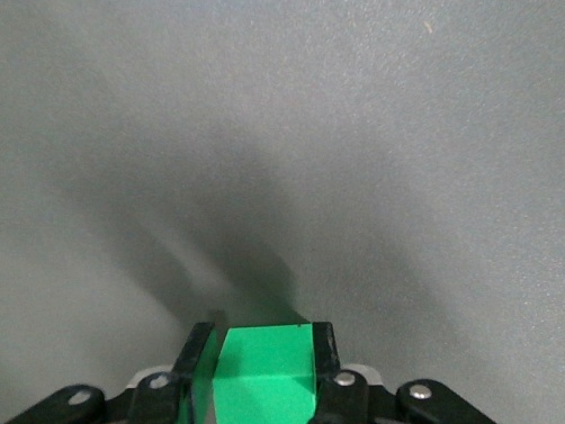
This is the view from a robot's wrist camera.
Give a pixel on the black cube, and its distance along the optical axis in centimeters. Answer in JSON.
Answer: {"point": null, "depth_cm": null}
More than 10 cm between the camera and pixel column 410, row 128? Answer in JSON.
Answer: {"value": true}
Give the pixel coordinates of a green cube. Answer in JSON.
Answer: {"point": [266, 394]}
